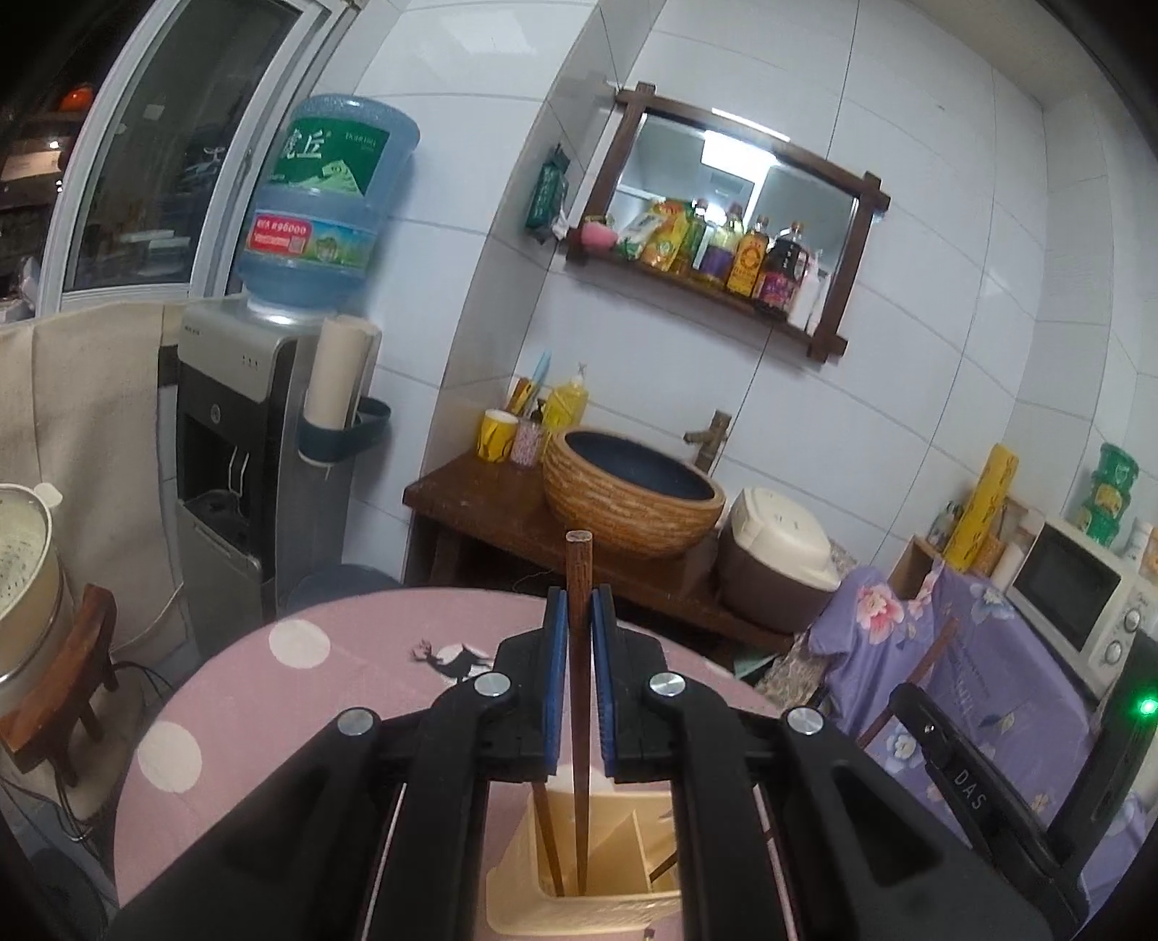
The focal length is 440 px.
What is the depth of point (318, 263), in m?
0.560
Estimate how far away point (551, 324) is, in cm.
111.0
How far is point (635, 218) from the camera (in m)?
0.944
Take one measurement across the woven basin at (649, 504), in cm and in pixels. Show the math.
Physical size ≈ 34.3 cm
Edges: (543, 458), (707, 532)
Size in the image = √((707 − 543)² + (532 − 458)²) = 180 px
